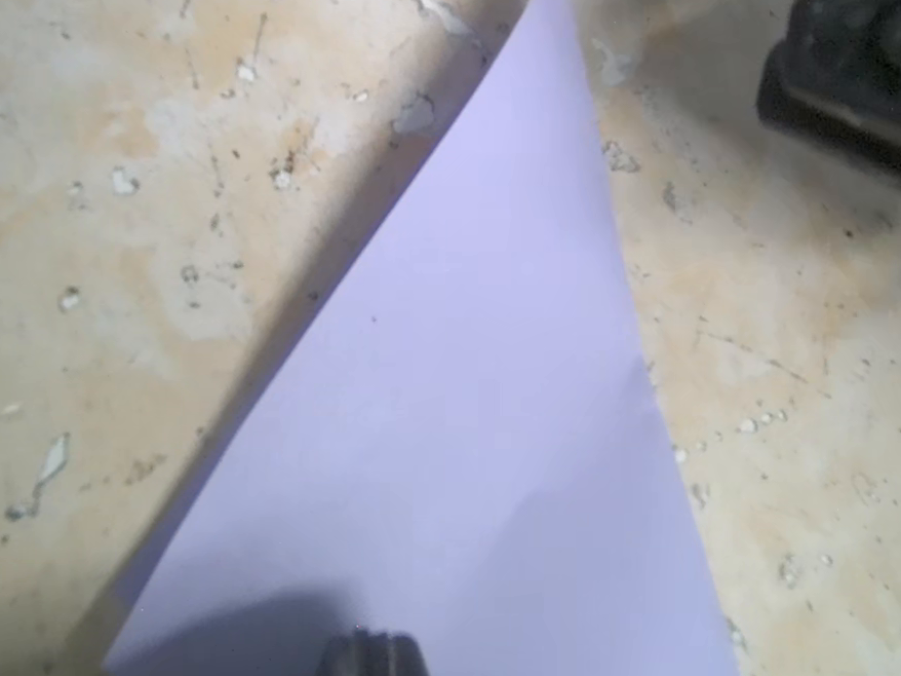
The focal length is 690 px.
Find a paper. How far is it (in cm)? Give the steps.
Pixel: (474, 409)
Edges: (131, 566), (665, 427)
Apparent span = √((665 - 131)² + (566 - 427)²) = 552 px
Actual span ≈ 9.2 cm
Distance from the camera = focal length · actual span / apparent span = 690 · 9.2 / 552 = 11.5 cm
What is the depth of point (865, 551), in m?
0.155
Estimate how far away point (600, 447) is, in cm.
11.7
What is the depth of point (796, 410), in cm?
15.8
